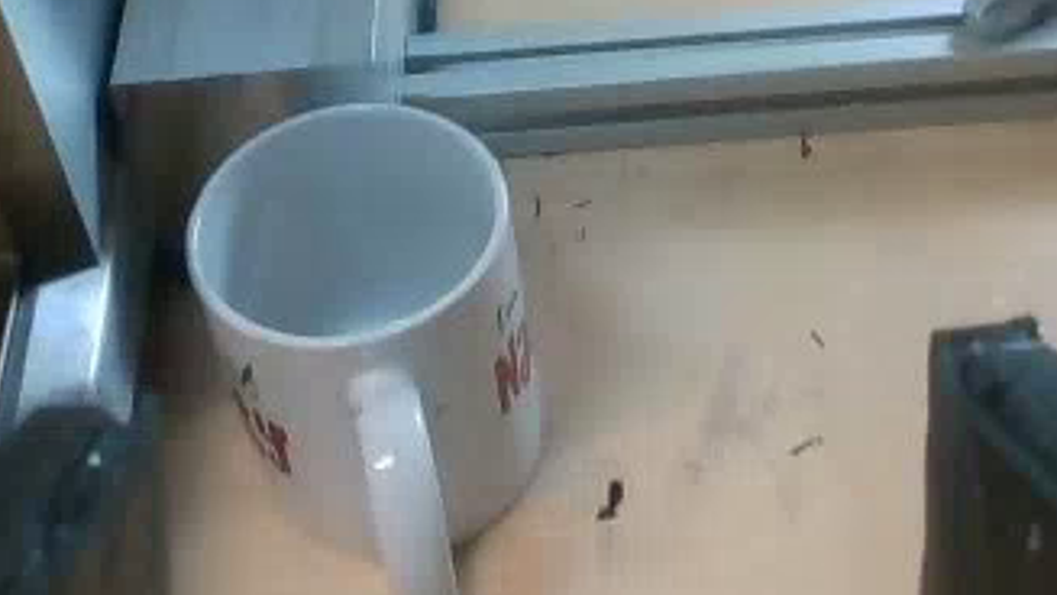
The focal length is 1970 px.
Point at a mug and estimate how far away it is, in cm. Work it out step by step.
Position in the image: (366, 295)
Opposite edges: (233, 400), (536, 346)
Apparent size = sqrt((536 - 233)**2 + (400 - 346)**2) = 308 px
True size ~ 7.9 cm
Depth = focal length * true size / apparent size = 1970 * 7.9 / 308 = 50.5 cm
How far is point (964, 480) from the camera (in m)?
0.114
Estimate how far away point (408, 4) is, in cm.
66.4
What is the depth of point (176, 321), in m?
0.602
